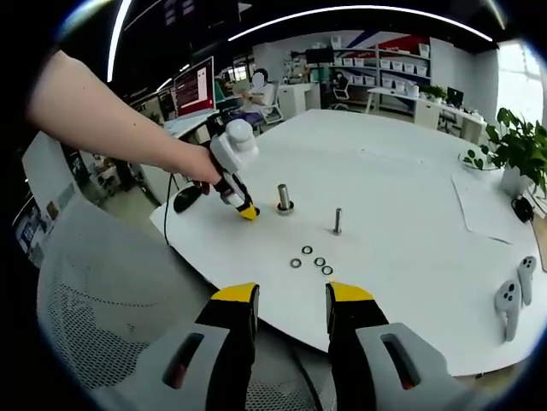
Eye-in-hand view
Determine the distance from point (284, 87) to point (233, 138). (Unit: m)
Roughly 3.631 metres.
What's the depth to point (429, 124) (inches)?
Roughly 73.7 inches.
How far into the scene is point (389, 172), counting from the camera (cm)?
Roughly 45.6 centimetres.
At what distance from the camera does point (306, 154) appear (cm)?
Roughly 59.1 centimetres.
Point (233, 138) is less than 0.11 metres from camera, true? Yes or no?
No.
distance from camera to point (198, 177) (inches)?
Roughly 10.6 inches.
